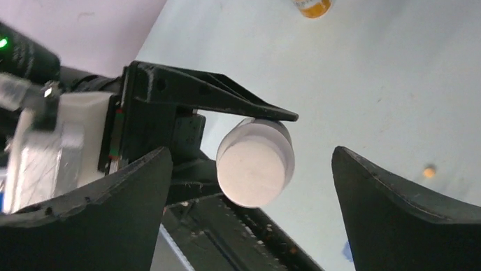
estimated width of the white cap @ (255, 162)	4 cm
